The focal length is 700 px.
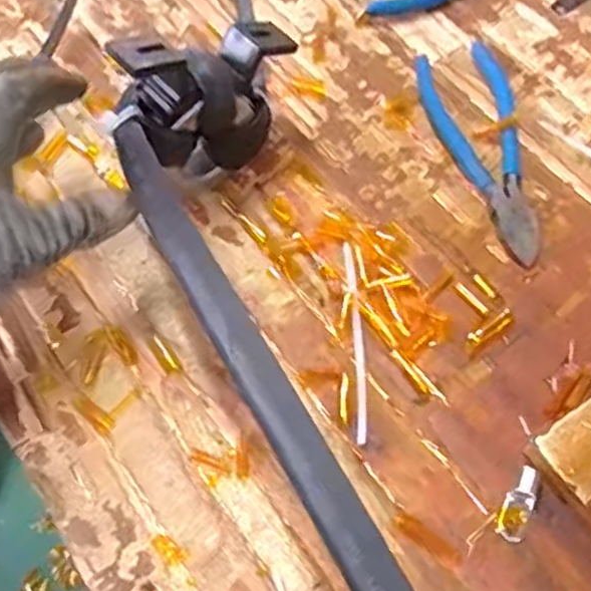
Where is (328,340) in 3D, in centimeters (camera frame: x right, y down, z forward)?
(1.7, 2.3, 34.8)

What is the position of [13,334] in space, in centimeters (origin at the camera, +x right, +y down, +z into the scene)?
(-14.3, 2.0, 35.6)

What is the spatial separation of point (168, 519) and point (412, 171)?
0.23 meters

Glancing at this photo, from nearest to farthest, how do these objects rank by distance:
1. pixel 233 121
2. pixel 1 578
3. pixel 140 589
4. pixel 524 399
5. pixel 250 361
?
pixel 250 361, pixel 140 589, pixel 524 399, pixel 233 121, pixel 1 578

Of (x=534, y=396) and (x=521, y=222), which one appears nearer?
(x=534, y=396)

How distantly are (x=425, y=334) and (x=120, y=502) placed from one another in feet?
0.54

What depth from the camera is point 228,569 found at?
0.963 ft

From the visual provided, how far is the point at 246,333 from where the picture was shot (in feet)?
0.87

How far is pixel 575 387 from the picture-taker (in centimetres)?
32.3

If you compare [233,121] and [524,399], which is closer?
[524,399]

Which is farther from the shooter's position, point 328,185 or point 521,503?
point 328,185

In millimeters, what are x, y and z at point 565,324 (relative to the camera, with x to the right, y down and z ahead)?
(133, 15, 344)

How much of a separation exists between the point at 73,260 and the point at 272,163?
12.4 centimetres

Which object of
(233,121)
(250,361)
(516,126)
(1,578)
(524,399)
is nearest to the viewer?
(250,361)

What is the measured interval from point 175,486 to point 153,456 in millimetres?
19

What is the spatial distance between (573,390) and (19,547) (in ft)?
2.99

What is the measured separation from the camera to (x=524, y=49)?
44.3 cm

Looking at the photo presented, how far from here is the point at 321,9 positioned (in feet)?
1.54

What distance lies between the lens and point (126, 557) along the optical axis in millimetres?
298

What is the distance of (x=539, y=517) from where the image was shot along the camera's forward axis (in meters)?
0.30

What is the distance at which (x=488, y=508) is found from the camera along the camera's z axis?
30.0cm

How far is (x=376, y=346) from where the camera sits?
342 mm

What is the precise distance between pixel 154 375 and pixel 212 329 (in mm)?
88
